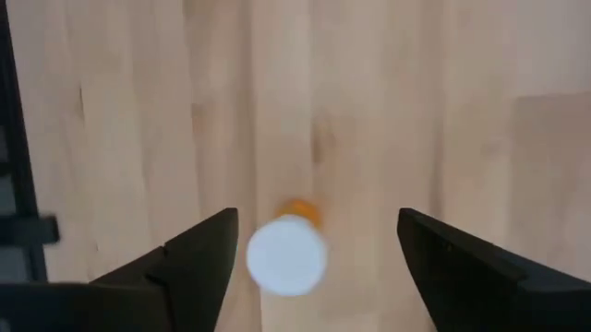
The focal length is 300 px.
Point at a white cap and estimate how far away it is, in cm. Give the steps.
Location: (286, 252)
Edges: (265, 225), (309, 291)
Size in pixels = √((309 - 265)² + (291 - 225)²) = 79 px
True size ≈ 4.4 cm
Distance from the camera = focal length · true size / size in pixels = 300 · 4.4 / 79 = 16.7 cm
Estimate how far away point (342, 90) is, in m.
0.214
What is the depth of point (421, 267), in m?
0.091
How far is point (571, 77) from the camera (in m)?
0.197
